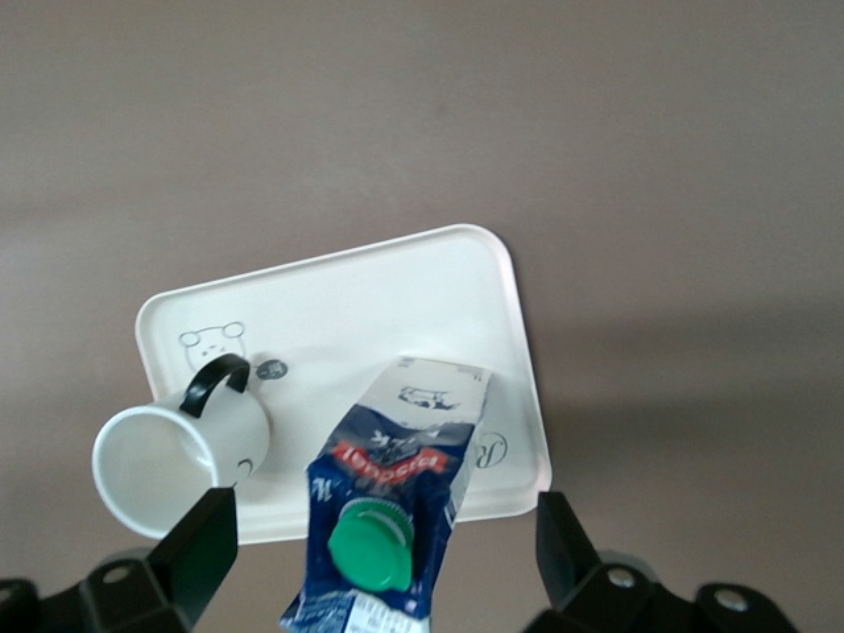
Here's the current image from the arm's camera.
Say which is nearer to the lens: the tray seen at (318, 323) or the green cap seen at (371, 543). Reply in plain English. Measured from the camera, the closer of the tray seen at (318, 323) and the green cap seen at (371, 543) is the green cap.
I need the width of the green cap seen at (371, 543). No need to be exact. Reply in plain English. Side to side, the width of the green cap seen at (371, 543) is about 3 cm.
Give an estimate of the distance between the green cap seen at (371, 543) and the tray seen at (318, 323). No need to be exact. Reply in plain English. The segment joining the green cap seen at (371, 543) and the tray seen at (318, 323) has a length of 23 cm.
